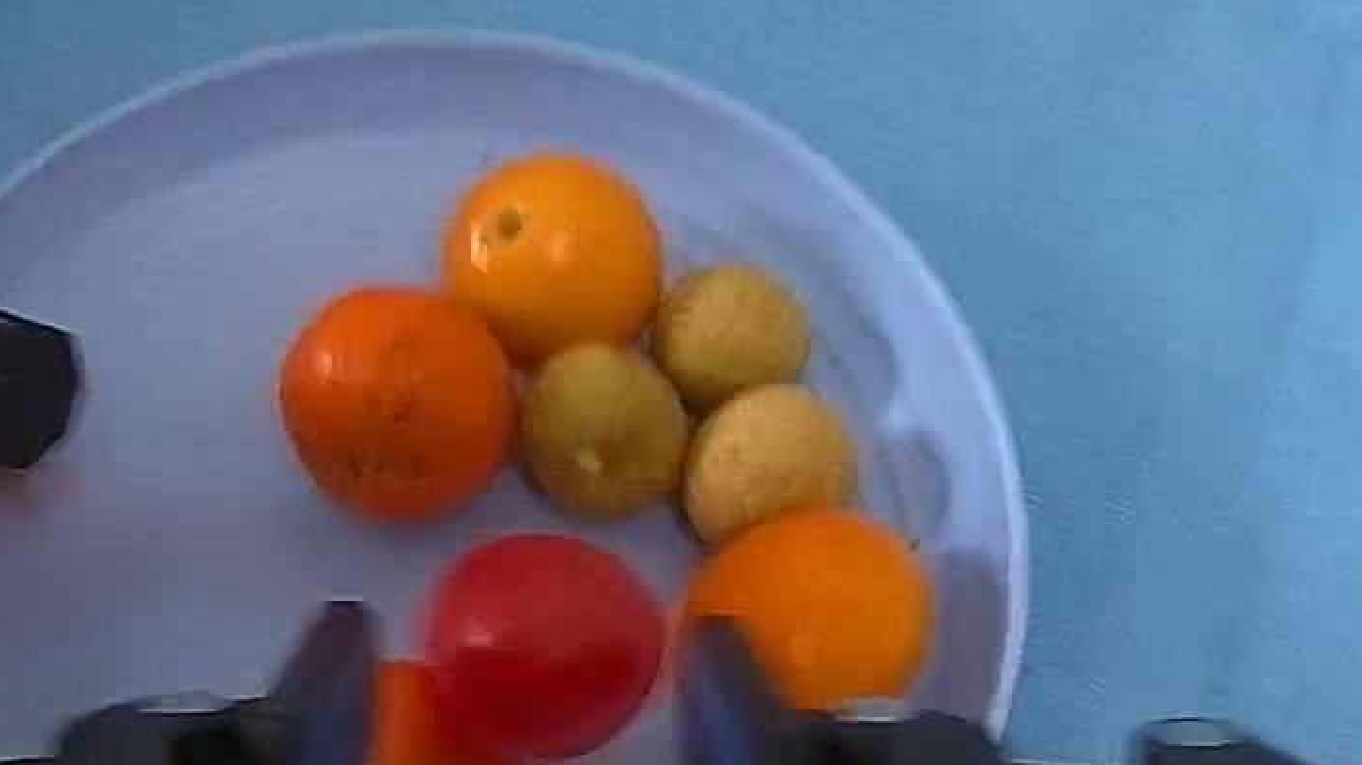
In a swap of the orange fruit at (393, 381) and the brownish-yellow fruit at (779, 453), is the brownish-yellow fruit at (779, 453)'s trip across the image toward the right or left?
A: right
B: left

B

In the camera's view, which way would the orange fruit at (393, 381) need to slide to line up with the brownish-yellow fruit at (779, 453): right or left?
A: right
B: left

A

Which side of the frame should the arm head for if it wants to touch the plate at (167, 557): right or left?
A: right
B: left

B

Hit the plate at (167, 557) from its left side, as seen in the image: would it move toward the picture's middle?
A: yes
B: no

A

